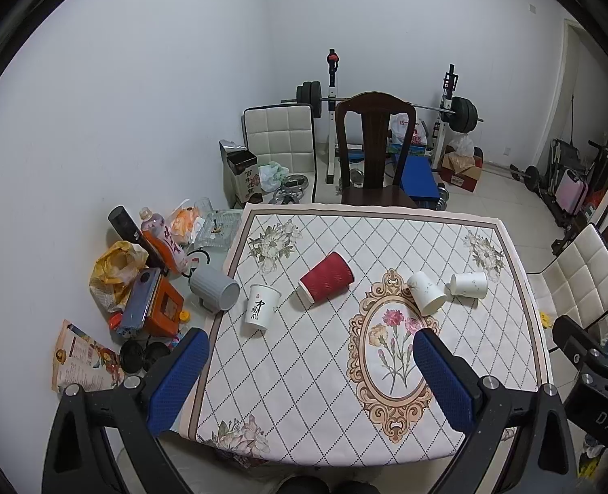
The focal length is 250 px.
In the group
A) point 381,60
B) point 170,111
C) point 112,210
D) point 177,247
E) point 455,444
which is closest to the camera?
point 455,444

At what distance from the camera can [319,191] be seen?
1.947 meters

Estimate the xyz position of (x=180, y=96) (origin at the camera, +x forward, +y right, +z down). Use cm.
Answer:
(69.0, -44.1, -54.3)

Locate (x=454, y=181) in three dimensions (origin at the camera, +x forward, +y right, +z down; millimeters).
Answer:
(1910, 1370, -614)

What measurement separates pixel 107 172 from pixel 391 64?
2.117 m

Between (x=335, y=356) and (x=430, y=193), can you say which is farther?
(x=430, y=193)

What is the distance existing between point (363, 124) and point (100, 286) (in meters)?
1.242

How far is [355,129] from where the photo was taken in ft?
7.104

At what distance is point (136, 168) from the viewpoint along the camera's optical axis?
0.564 meters

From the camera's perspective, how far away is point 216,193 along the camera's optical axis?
1.092 m

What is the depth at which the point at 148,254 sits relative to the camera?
52.8 cm

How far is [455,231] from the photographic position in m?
0.659

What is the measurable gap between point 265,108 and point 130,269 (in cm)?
112.4

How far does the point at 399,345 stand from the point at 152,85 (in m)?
0.975

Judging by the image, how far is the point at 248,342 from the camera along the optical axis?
50.4 cm

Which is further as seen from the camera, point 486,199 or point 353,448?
point 486,199

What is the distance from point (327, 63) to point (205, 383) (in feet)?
7.246

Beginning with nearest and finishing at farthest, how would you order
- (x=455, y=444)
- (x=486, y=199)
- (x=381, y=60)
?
(x=455, y=444), (x=381, y=60), (x=486, y=199)

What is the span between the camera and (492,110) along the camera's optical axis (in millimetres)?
1633

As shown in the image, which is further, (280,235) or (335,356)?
(280,235)

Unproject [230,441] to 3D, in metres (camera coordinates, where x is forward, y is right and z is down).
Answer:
(0.361, -0.148, 0.379)

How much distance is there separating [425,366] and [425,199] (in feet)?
5.624

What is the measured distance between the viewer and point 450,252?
61.3 cm
